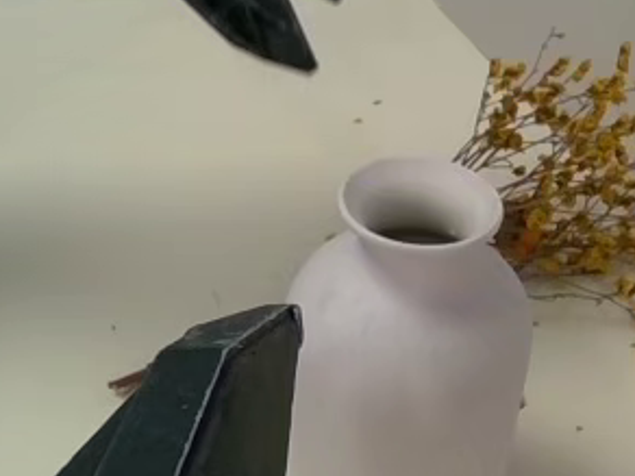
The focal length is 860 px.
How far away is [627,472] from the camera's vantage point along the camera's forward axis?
329 millimetres

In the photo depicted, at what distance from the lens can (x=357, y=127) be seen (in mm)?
536

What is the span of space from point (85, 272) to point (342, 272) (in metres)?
0.209

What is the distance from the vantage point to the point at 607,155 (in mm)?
395

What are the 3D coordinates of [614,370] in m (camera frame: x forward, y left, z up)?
(0.373, -0.134, -0.060)

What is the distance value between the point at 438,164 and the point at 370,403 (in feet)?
0.233

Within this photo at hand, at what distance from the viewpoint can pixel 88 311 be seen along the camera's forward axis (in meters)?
0.400

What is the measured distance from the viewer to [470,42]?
649 mm

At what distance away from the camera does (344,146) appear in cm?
51.5

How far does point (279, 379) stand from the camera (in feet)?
0.308

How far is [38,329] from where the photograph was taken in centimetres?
39.0

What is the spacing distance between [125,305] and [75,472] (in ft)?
1.125

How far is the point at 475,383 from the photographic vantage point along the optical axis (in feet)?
0.772

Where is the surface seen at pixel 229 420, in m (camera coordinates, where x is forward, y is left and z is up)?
(0.075, 0.007, -0.016)

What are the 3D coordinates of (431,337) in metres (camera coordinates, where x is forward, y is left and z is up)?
(0.231, -0.031, -0.027)

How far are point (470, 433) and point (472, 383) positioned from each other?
1.8cm
